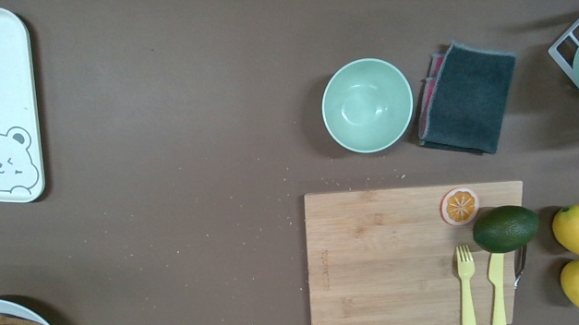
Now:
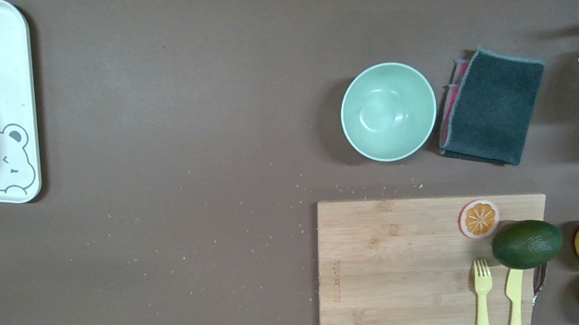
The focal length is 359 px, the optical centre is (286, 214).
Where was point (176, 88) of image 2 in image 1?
[166, 89]
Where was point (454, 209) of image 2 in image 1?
[436, 197]
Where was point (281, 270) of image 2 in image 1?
[271, 262]
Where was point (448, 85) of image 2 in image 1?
[425, 79]
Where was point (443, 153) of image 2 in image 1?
[423, 144]
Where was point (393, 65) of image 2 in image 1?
[370, 60]
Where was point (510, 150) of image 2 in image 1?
[486, 139]
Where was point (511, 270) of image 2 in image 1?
[492, 255]
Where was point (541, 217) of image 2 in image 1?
[519, 203]
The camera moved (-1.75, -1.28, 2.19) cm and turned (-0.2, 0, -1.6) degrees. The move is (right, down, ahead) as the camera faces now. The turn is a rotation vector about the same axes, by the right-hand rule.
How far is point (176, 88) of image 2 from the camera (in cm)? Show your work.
Same point in image 1: (166, 89)
Lens distortion: small
Without the rotation = (166, 89) rotated by (0.2, 0, 1.6) degrees = (169, 84)
Disparity in x = 169 - 176 = -7 px, too small to triangulate
Depth ≈ 49.0 cm
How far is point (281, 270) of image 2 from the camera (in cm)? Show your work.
Same point in image 1: (271, 262)
Lens distortion: small
Without the rotation = (271, 262) rotated by (0.2, 0, 1.6) degrees = (270, 260)
Disparity in x = 270 - 281 = -11 px
Pixels from centre = 270 - 286 = -16 px
Depth = (focal length * move right - pixels from centre * move ahead) / disparity = (359 * (-1.75) - (-16) * 2.19) / (-11) = (-628.25 - (-35.04)) / (-11) = -593.21 / (-11) = 53.9 cm
